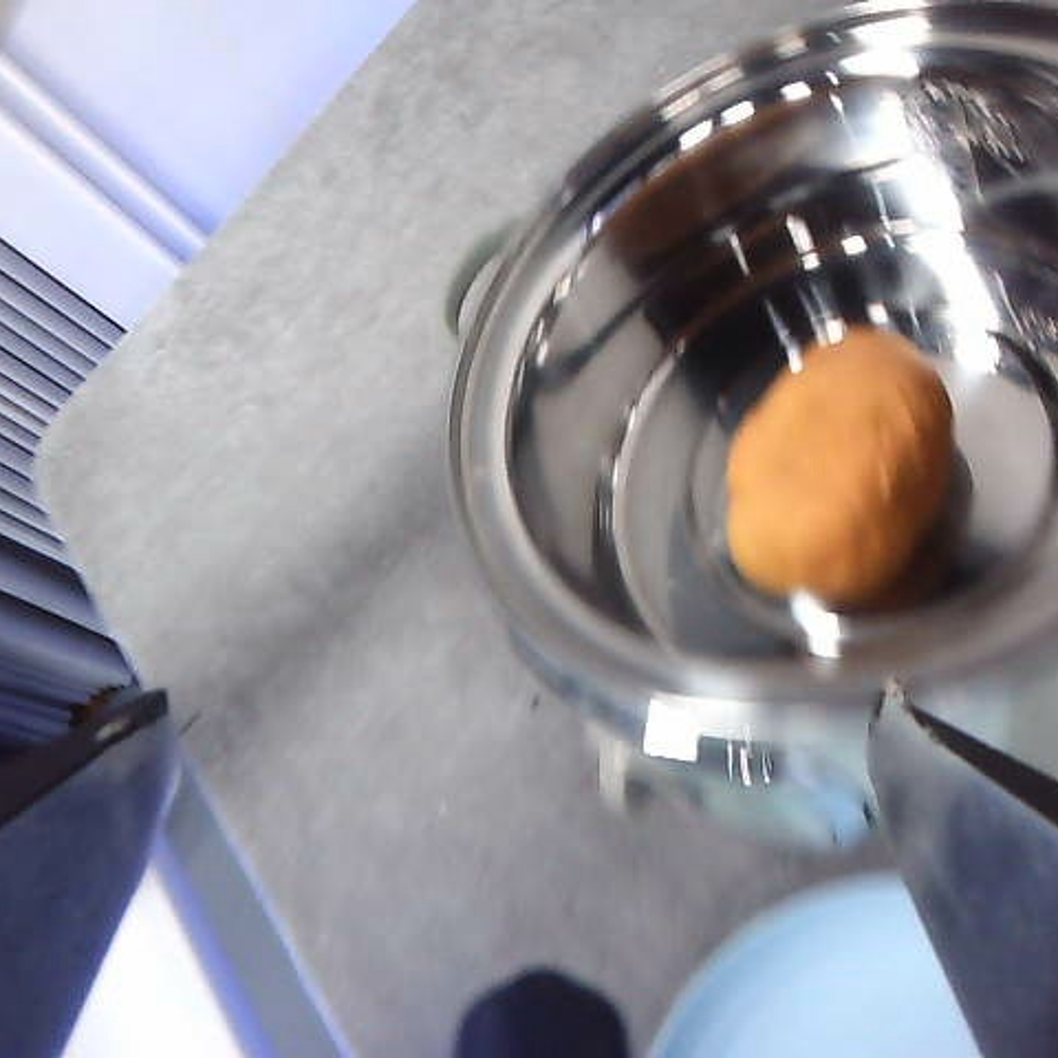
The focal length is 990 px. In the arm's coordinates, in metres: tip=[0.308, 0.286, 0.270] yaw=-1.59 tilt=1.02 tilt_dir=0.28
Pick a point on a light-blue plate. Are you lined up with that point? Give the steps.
Light-blue plate: pixel (829, 975)
Going straight down, the gripper lands at: (858, 990)
Offset right in the picture ≈ -0.008 m
Offset up in the picture ≈ 0.005 m
Picture right, in the arm's axes = (cos(yaw), sin(yaw)) = (cos(-1.59), sin(-1.59)) = (-0.019, -1.000)
Picture up, in the arm's axes = (-sin(yaw), cos(yaw)) = (1.000, -0.019)
Move = offset right × picture right + offset up × picture up = -0.008 × (-0.019, -1.000) + 0.005 × (1.000, -0.019) = (0.005, 0.008) m
New position = tip + move = (0.308, 0.286) + (0.005, 0.008) = (0.313, 0.294) m
Distance to move = √(0.005² + 0.008²) = 0.009 m
Lined up (within 0.02 m)? 0.009 < 0.02, so yes
